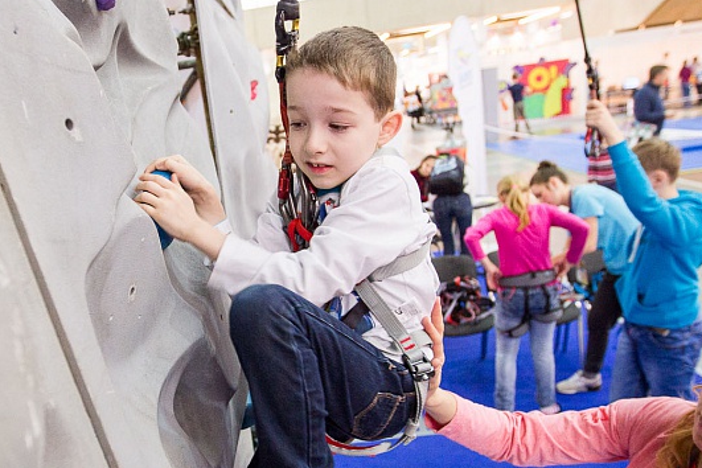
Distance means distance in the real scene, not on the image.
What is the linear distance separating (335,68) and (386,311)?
1.41ft

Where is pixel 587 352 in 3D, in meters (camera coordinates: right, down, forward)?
(1.34, 0.70, 4.02)

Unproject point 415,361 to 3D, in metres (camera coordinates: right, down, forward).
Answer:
(0.11, 0.23, 1.18)

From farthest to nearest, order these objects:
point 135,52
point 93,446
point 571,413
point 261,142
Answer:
point 261,142 > point 571,413 > point 135,52 > point 93,446

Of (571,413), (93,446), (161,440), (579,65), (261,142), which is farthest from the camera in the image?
(579,65)

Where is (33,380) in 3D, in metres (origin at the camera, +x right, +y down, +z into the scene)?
(-0.25, 0.12, 0.48)

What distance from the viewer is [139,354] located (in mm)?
847

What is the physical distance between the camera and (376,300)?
3.84 ft

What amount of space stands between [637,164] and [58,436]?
8.32 ft

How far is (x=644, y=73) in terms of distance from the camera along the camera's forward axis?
16.2 meters

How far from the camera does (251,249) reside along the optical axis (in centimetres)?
103

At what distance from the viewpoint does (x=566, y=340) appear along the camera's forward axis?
4.73m

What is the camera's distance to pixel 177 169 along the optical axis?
98cm

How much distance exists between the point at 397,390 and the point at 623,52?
16317 mm

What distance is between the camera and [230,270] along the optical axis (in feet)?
3.33

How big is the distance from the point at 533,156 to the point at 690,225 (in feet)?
31.2

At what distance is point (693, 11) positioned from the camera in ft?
50.6

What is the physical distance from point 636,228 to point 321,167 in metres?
2.57

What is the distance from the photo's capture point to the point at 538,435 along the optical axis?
5.27 ft

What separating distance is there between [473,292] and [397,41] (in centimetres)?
1552

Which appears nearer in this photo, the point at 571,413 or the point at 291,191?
the point at 291,191

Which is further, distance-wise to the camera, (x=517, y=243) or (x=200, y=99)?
(x=517, y=243)

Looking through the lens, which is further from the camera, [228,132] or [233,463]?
[228,132]
